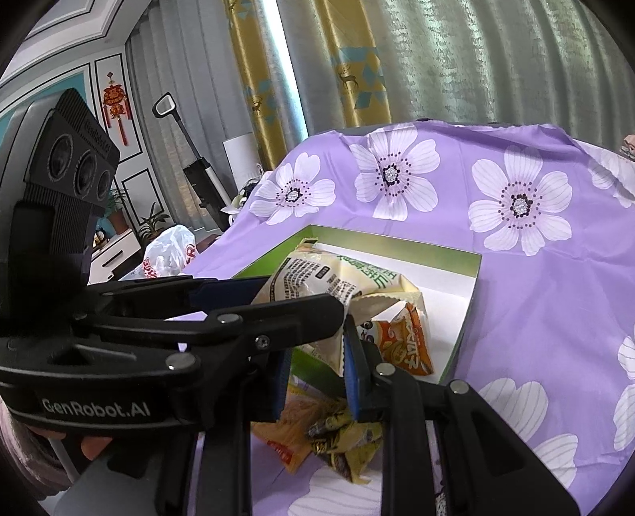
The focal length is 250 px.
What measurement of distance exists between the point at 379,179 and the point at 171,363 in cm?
55.6

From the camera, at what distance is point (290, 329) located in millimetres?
78

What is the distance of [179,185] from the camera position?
1870mm

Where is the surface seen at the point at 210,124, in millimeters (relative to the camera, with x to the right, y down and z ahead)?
(-688, -859, 1307)

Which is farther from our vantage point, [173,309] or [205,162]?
[205,162]

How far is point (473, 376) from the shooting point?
0.187 m

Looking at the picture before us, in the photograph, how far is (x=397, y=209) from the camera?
541mm

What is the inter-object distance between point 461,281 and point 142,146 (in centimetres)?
266.8

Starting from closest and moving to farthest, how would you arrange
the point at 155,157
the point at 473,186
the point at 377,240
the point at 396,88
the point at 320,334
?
1. the point at 320,334
2. the point at 377,240
3. the point at 473,186
4. the point at 396,88
5. the point at 155,157

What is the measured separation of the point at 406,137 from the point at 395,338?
461mm

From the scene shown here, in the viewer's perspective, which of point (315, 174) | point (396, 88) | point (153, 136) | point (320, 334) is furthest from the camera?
point (153, 136)

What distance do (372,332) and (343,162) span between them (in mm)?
484

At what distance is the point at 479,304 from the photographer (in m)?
0.260

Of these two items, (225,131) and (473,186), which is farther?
(225,131)

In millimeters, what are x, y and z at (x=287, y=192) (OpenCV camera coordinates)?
(-88, -191, 694)

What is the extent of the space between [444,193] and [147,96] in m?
2.432

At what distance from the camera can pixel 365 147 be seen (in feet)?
1.700

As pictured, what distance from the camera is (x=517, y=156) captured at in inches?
13.24

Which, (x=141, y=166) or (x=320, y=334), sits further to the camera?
(x=141, y=166)

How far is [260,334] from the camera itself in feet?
0.237

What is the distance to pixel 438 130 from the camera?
43.1cm

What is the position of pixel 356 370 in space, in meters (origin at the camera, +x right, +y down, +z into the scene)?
(0.013, 0.036, 0.074)

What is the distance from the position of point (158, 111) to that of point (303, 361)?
145.0 centimetres
